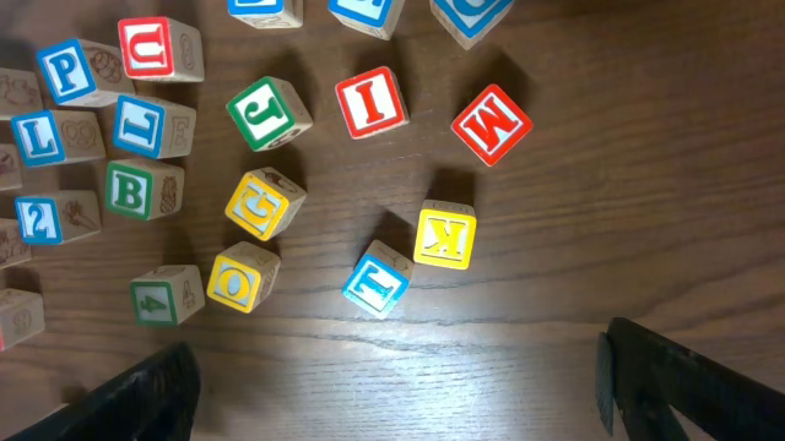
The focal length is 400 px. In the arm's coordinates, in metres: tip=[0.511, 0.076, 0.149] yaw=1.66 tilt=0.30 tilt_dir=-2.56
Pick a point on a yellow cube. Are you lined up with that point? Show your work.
Yellow cube: pixel (448, 221)
Where the gripper would land: (422, 245)
Gap right in the image ~ 0.014 m
Gap up in the image ~ 0.014 m
Image right, in the arm's axes = (cos(yaw), sin(yaw)) = (cos(1.66), sin(1.66)) = (-0.089, 0.996)
Image up, in the arm's axes = (-sin(yaw), cos(yaw)) = (-0.996, -0.089)
Move = gap right * image right + gap up * image up = 0.014 * (-0.089, 0.996) + 0.014 * (-0.996, -0.089) = (-0.015, 0.013) m
Goal = tip + move = (0.511, 0.076) + (-0.015, 0.013) = (0.496, 0.089) m
Length of the move = sqrt((-0.015)**2 + 0.013**2) = 0.01985 m
Lined up (within 0.02 m)? 0.01985 < 0.02, so yes
